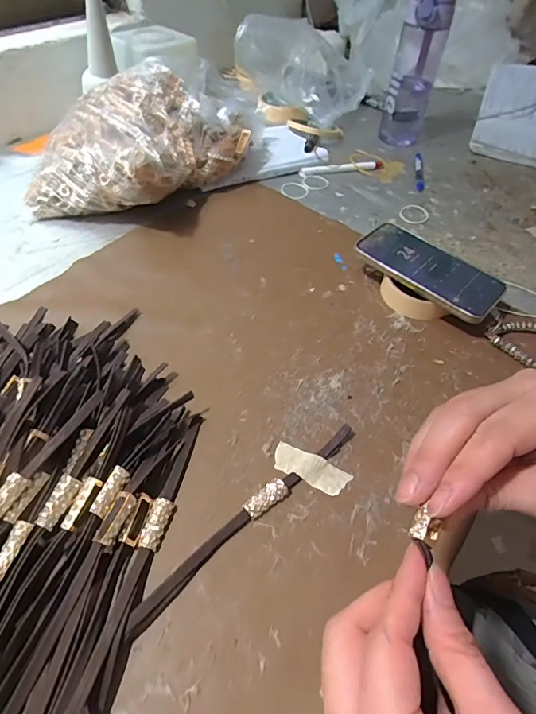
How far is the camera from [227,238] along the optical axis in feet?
1.858

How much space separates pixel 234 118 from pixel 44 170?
27.0 cm

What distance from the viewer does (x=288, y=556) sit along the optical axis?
31.4 centimetres

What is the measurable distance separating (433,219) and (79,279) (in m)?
0.469

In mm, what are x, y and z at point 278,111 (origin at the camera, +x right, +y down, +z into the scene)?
(19, -430, 776)

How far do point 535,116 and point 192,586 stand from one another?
95.7cm

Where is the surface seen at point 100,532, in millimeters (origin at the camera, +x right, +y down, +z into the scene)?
(-112, 117, 297)

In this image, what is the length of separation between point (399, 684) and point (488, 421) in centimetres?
11.3

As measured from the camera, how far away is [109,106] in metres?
0.557

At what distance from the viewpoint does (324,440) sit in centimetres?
37.6

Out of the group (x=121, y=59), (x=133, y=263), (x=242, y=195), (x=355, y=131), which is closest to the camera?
(x=133, y=263)

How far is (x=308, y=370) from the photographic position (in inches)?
16.82

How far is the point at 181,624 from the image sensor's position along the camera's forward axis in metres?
0.282

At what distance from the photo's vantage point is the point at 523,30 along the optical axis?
96.1cm

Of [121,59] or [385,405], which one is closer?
[385,405]

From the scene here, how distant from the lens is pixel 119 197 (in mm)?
538

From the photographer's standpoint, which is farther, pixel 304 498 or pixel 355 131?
pixel 355 131

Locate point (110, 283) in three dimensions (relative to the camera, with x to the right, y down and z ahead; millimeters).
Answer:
(-171, -80, 483)

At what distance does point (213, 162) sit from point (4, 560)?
1.686ft

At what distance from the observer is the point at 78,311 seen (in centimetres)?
45.4

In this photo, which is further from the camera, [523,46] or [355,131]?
[523,46]

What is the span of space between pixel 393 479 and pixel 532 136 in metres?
0.741

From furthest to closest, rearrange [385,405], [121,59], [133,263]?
[121,59] > [133,263] > [385,405]
